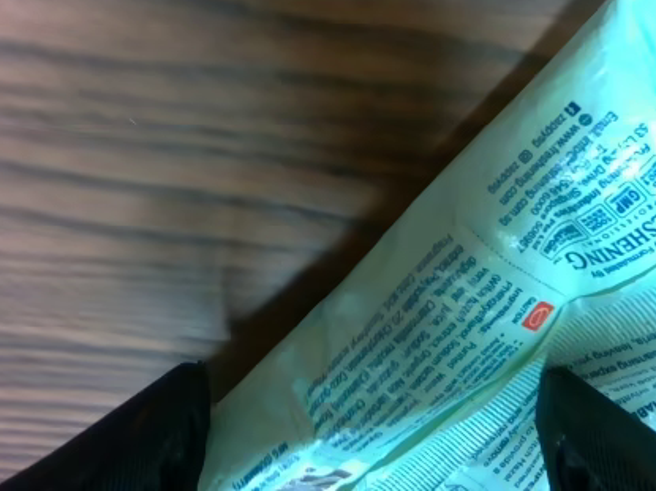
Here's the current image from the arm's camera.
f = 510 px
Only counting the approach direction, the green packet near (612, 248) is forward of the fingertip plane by 0.6 centimetres.
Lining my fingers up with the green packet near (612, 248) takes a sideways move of 4.1 centimetres right.
